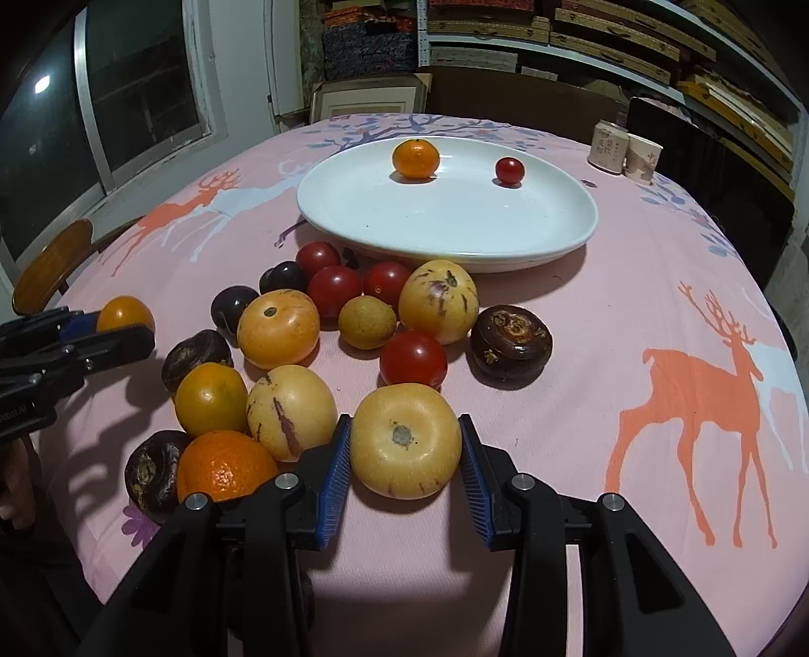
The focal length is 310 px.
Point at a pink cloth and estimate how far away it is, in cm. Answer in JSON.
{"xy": [408, 580], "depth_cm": 9.0}
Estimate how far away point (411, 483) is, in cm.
9.3
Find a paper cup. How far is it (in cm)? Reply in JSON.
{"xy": [641, 153], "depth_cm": 33.8}
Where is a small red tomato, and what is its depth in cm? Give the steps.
Pixel: (414, 357)
Endpoints: (380, 355), (447, 361)
Apparent size = √((447 − 380)² + (361 − 355)²) = 67 px
Real size ≈ 2.9 cm
Depth = focal length × real size ÷ apparent size = 310 × 2.9 ÷ 67 = 13.4 cm
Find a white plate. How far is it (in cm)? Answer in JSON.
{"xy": [461, 218], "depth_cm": 23.7}
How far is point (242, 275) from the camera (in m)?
0.21
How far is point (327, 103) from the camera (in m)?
1.21
